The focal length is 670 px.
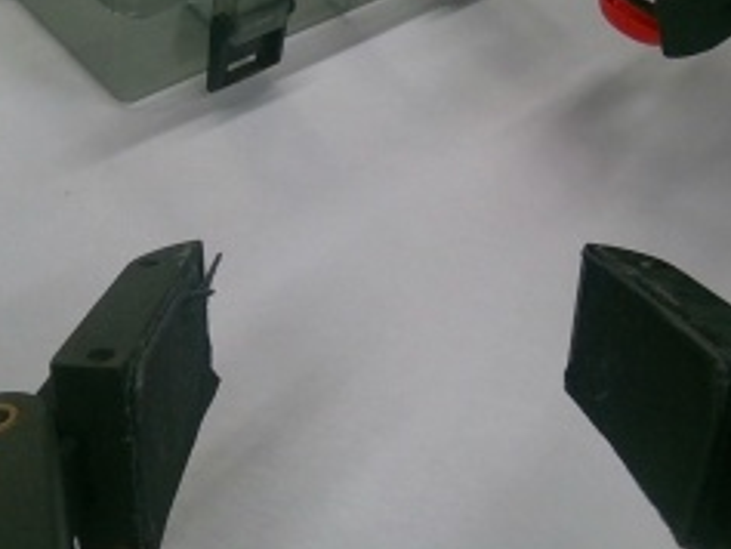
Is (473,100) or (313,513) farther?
(473,100)

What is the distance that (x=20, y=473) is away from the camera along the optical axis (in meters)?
0.059

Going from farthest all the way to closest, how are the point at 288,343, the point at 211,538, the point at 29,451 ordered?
the point at 288,343 → the point at 211,538 → the point at 29,451

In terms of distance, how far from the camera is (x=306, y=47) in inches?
8.87

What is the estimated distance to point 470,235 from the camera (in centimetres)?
20.2

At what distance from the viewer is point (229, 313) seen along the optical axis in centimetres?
16.1

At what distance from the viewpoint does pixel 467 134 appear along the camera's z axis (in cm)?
22.8

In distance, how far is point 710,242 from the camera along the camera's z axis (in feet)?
0.783

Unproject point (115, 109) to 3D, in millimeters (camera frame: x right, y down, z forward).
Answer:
(-70, -46, 184)

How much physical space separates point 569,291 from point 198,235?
0.357 feet

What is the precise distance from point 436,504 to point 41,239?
0.111 m

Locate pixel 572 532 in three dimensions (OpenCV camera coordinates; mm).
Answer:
(48, 61, 159)

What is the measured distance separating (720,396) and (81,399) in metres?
0.063

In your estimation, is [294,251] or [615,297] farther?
[294,251]

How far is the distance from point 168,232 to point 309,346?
46 millimetres

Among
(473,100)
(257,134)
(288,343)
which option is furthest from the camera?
(473,100)

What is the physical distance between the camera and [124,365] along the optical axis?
6.8cm

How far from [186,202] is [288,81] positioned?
62mm

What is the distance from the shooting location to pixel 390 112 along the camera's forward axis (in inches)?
8.72

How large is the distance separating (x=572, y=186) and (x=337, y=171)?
0.274ft

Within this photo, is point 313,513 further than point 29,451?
Yes

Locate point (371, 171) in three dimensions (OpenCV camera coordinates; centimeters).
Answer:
(0.1, -3.1, 20.4)

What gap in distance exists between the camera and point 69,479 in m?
0.068
